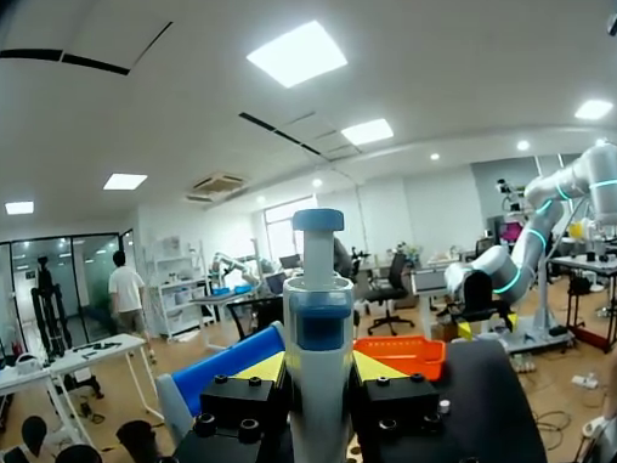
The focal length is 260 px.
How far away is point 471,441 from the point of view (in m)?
0.29

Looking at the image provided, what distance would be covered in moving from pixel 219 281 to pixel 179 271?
2060 millimetres

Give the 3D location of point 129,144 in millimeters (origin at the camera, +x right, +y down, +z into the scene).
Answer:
(-1999, -1035, 2265)

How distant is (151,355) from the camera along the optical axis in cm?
288.9

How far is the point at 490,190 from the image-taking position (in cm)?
445.9

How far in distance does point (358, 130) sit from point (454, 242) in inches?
127.24

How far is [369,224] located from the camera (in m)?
5.51

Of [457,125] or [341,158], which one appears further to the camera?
[341,158]

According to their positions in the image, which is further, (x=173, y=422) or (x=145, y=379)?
(x=145, y=379)

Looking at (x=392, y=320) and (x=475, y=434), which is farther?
(x=392, y=320)

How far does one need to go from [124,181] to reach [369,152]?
379.5 cm

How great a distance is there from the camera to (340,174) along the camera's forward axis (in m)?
4.80

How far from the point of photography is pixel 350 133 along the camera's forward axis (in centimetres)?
317.1

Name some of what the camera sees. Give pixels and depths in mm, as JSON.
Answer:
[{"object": "pipette", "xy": [320, 379], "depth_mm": 72}]

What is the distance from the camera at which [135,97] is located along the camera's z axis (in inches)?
63.69

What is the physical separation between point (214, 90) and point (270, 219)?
4588mm

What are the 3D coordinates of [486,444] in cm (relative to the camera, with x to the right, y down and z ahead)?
(33.5, 38.7, 26.6)

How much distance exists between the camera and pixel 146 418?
1418mm
